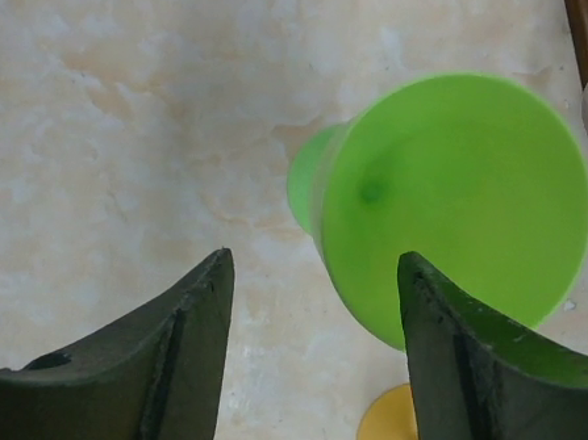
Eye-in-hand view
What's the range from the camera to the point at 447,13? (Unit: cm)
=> 29.9 centimetres
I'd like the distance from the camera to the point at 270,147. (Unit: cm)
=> 30.1 centimetres
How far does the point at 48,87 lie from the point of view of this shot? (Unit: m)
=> 0.287 metres
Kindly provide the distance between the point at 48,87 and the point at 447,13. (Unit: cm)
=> 23.5 centimetres
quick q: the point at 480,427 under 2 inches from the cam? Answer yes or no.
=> No
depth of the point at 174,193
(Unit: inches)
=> 11.8 inches
